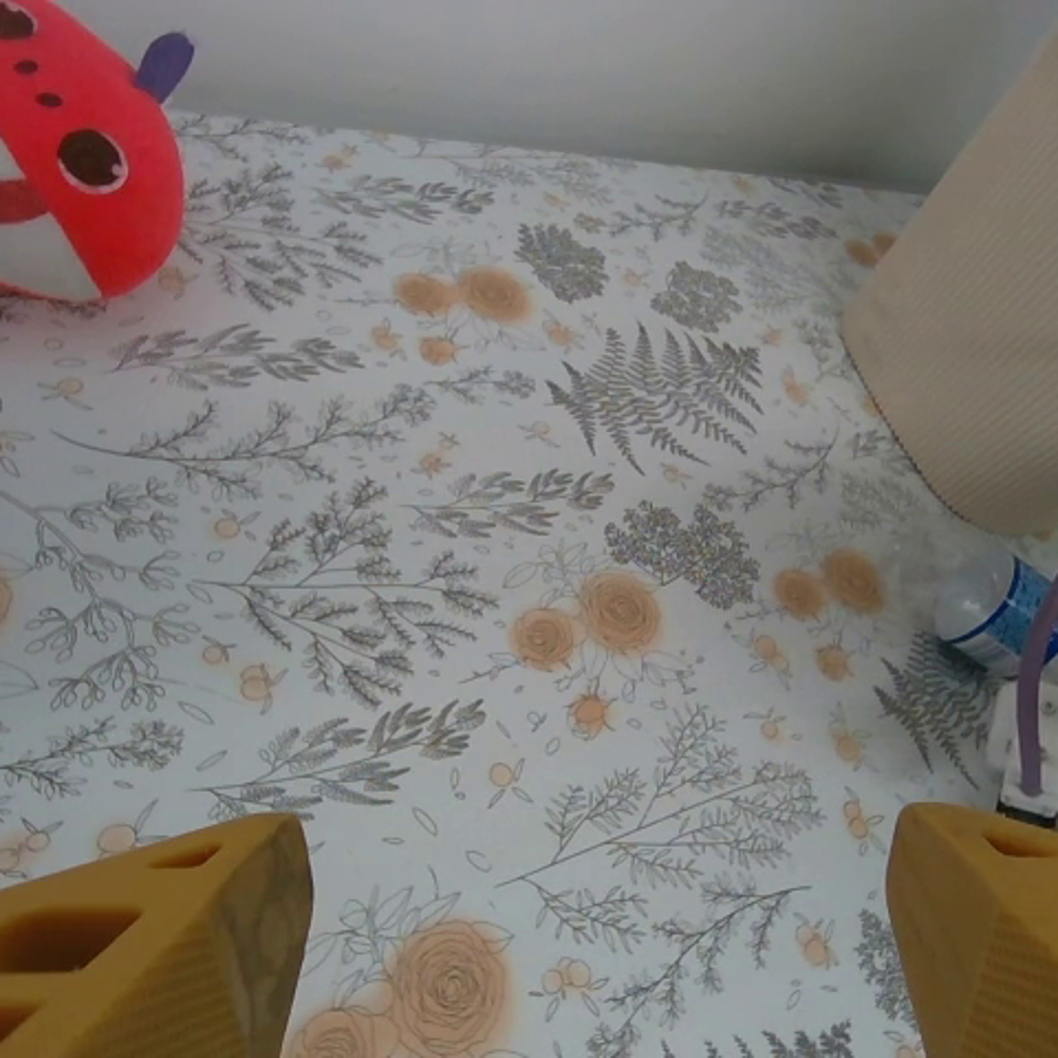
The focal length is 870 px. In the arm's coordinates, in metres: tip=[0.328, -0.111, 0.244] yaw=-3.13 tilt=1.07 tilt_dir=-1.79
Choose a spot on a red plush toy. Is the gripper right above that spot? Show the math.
Red plush toy: pixel (34, 177)
Where the gripper would land: (328, 1012)
Error right in the image: about -0.154 m
Error up in the image: about 0.256 m
Image right, in the arm's axes = (cos(yaw), sin(yaw)) = (cos(-3.13), sin(-3.13)) = (-1.000, -0.012)
Image up, in the arm's axes = (-sin(yaw), cos(yaw)) = (0.012, -1.000)
Move = error right * image right + error up * image up = -0.154 * (-1.000, -0.012) + 0.256 * (0.012, -1.000) = (0.157, -0.254) m
New position = tip + move = (0.328, -0.111) + (0.157, -0.254) = (0.485, -0.365) m
Length of the move = sqrt(0.157^2 + (-0.254)^2) = 0.299 m
Lined up (within 0.02 m)? 0.299 >= 0.02, so no
